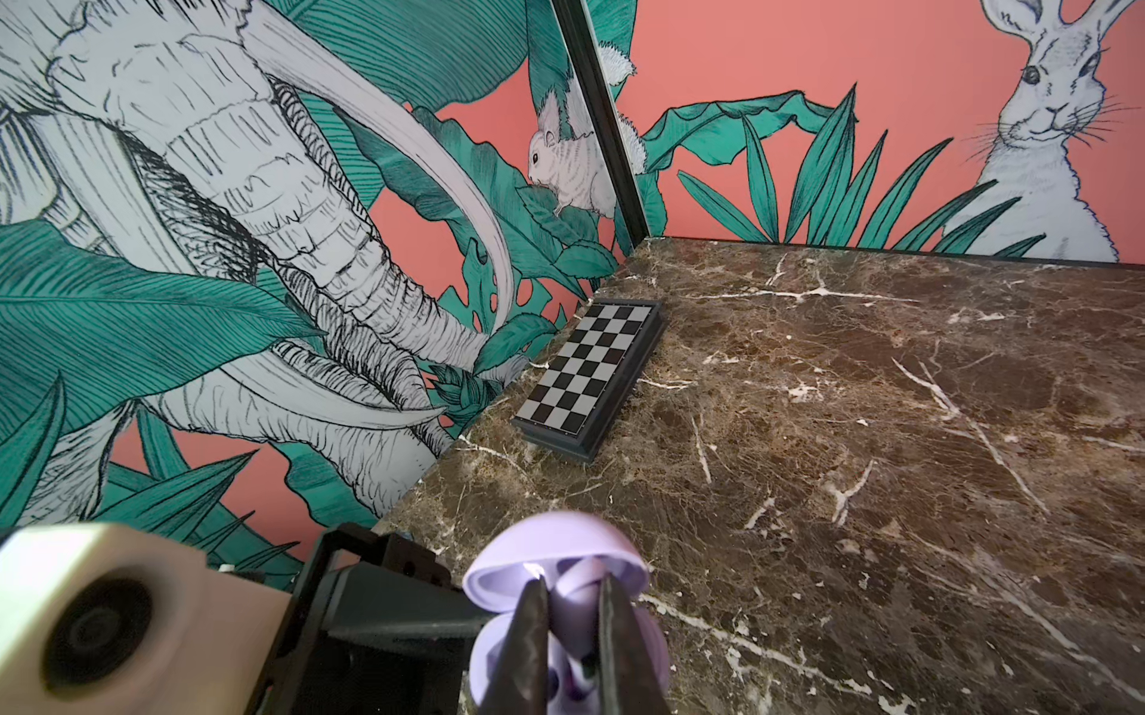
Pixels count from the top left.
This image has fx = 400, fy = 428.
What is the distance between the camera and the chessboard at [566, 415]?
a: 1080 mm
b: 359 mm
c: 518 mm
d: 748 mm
c
